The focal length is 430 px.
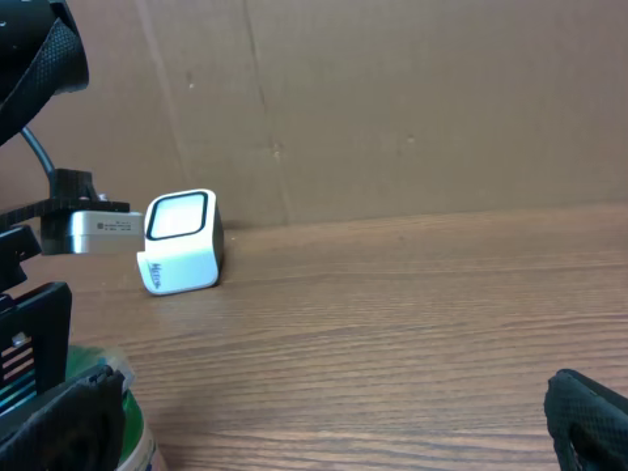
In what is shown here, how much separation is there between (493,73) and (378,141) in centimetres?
16.9

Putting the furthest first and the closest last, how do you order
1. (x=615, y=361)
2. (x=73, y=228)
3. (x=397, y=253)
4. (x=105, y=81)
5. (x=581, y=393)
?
1. (x=105, y=81)
2. (x=397, y=253)
3. (x=615, y=361)
4. (x=73, y=228)
5. (x=581, y=393)

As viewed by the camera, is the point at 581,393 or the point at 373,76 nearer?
the point at 581,393

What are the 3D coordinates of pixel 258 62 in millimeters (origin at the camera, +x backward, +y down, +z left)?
(-564, -229, 72)

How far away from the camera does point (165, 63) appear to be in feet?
1.928

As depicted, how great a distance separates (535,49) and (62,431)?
0.585 metres

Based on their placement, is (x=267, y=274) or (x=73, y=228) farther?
(x=267, y=274)

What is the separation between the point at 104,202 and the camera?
24.3 cm

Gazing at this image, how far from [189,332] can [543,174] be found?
1.615 feet

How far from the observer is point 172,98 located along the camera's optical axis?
608mm

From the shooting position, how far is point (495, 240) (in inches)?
20.26

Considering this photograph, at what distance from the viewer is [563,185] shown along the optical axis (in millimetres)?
560

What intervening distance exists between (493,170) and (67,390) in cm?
58.2

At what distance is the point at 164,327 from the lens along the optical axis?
0.461m

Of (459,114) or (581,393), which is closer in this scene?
(581,393)

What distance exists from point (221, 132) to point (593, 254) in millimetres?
503

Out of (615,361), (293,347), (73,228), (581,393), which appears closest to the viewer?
(581,393)

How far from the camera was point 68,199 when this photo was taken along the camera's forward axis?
0.753 ft

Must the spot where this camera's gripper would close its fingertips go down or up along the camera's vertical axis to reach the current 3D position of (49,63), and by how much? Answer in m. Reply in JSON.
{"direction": "up", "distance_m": 0.111}

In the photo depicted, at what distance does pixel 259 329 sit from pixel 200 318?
76 mm

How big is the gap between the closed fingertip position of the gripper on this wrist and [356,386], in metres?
0.263

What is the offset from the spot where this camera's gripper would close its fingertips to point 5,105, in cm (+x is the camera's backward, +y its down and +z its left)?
(-10.0, -9.2, 14.1)

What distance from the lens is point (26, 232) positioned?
0.186m

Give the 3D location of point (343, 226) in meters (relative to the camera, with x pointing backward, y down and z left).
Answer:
(-0.622, -0.013, -0.044)

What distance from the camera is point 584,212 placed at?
1.790ft

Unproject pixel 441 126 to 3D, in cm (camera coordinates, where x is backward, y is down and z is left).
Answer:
(-55.7, -14.6, -17.1)

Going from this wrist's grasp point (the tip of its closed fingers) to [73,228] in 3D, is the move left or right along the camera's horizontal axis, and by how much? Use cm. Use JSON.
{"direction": "left", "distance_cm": 13.2}
